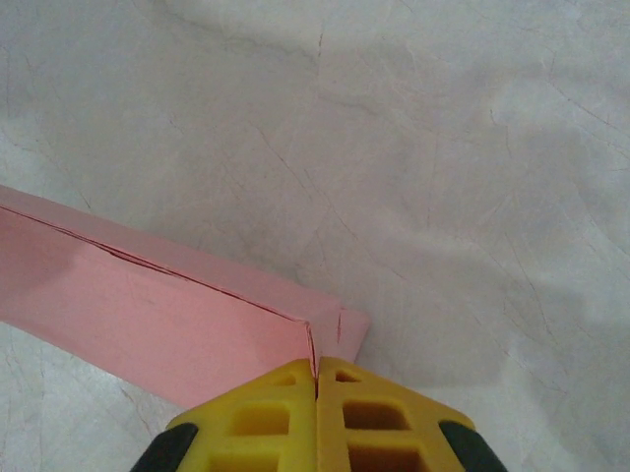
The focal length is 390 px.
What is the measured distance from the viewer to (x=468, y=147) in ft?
0.730

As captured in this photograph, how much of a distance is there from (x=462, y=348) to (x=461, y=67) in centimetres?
16.6

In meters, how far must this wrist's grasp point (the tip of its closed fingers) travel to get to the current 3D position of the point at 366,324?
0.120

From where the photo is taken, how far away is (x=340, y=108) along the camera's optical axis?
9.62 inches

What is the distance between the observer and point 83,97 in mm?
287

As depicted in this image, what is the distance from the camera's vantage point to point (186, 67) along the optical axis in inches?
10.83

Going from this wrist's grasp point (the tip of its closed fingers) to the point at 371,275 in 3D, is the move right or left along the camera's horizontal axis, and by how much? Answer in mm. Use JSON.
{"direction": "right", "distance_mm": 33}

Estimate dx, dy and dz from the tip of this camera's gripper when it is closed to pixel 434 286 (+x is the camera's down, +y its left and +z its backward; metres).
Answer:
(-0.008, -0.066, -0.116)

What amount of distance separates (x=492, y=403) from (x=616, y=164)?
143mm

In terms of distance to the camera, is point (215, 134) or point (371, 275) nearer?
point (371, 275)

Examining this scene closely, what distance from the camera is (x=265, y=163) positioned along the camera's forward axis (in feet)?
0.804

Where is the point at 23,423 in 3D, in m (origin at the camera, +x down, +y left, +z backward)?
(0.114, 0.176, -0.235)

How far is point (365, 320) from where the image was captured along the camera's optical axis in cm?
21.0

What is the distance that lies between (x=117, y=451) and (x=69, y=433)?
0.113ft

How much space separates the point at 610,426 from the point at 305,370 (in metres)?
0.180

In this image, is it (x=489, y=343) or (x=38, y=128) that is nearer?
(x=489, y=343)

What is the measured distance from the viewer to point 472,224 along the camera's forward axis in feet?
0.696

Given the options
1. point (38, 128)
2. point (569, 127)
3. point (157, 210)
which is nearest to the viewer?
point (569, 127)

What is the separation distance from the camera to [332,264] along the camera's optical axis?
22.2cm

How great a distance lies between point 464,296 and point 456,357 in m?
0.032

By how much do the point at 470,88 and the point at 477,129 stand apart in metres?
0.027

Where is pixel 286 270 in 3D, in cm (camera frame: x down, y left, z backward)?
(2.0, 1.4, -22.6)

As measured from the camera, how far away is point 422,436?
5.9 centimetres

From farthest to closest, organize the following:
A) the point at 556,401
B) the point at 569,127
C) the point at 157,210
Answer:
the point at 157,210
the point at 569,127
the point at 556,401

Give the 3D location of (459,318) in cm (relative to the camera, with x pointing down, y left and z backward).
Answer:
(4.2, -7.8, -20.2)

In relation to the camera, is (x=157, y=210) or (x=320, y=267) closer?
(x=320, y=267)

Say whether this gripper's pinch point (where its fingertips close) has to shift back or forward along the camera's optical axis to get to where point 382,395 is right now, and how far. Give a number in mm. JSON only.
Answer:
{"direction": "back", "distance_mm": 21}
